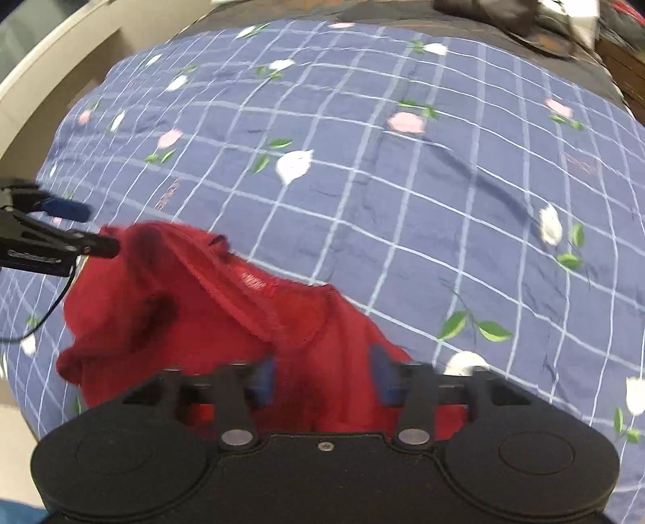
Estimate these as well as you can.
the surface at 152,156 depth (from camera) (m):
0.418
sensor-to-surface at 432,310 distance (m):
0.257
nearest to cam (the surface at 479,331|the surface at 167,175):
surface at 479,331
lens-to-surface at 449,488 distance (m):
0.040
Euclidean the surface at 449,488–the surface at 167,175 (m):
0.477
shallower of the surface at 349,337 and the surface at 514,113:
surface at 349,337
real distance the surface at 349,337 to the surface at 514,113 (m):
0.379
